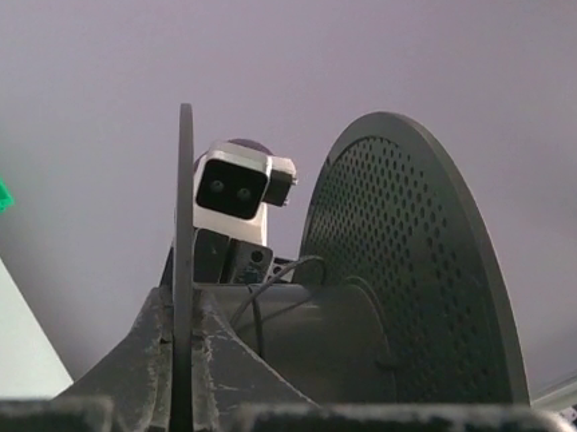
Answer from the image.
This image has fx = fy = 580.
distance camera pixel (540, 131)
Approx. 34.6 in
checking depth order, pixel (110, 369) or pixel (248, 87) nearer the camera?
Pixel (110, 369)
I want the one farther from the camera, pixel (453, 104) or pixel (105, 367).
Pixel (453, 104)
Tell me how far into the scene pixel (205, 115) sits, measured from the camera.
Approx. 33.7 in
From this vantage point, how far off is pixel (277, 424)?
Approx. 1.3 in
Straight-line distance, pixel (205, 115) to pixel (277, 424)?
Approx. 33.3 in
